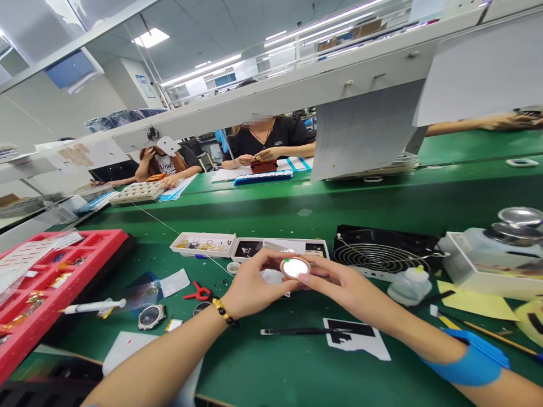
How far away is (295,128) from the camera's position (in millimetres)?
953

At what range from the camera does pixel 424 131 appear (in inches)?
27.10

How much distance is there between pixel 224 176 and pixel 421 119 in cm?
79.4

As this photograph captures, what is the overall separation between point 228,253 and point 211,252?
0.163 feet

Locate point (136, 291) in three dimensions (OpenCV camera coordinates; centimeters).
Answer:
(-31.6, 28.3, 35.2)

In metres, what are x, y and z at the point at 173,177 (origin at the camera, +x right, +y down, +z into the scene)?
(-0.576, -0.204, 0.937)

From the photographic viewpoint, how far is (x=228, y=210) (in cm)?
113.9

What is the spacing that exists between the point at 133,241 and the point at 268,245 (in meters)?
0.462

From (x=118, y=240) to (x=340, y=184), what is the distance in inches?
30.89

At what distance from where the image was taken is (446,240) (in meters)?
0.407

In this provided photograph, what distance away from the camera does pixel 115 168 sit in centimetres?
116.2

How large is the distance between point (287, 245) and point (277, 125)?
863 mm

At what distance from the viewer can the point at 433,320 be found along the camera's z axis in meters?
0.324

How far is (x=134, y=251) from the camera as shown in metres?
0.465

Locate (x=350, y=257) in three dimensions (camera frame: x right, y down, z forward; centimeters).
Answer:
(13.0, 12.6, 36.0)

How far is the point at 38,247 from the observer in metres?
0.332

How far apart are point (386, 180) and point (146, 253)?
2.802ft

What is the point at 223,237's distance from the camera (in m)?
0.473
